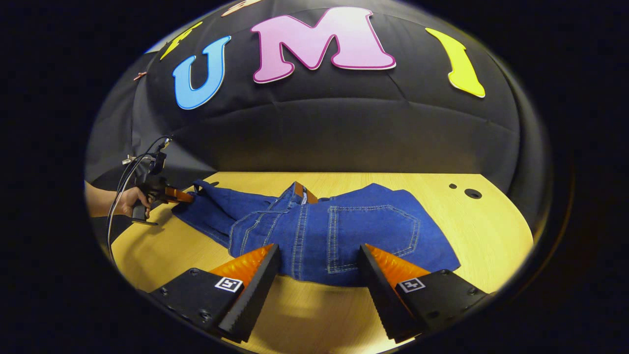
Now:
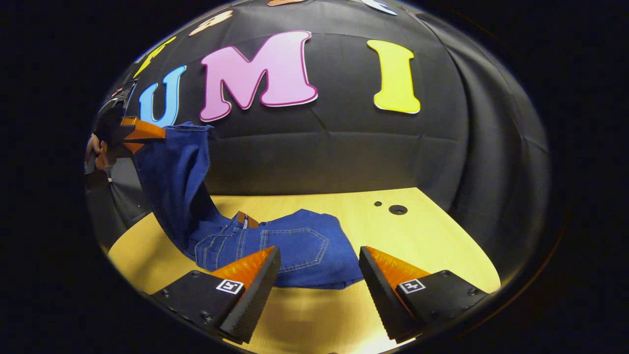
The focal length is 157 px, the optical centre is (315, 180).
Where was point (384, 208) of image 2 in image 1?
[460, 191]
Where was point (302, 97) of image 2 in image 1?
[380, 63]
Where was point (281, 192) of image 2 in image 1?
[346, 169]
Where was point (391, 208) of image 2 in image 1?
[466, 192]
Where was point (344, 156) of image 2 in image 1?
[422, 130]
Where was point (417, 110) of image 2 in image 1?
[483, 95]
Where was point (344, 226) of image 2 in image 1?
[426, 206]
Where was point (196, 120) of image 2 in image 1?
[247, 83]
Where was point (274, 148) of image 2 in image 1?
[347, 114]
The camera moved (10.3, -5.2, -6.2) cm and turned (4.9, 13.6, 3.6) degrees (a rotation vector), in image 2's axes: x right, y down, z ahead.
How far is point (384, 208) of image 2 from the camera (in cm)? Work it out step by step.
In image 1: (460, 191)
Lens distortion: too large to triangulate
Depth by eye ~ 41.8 cm
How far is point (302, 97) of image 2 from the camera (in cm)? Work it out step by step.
In image 1: (380, 63)
Lens distortion: too large to triangulate
Depth by eye ~ 36.4 cm
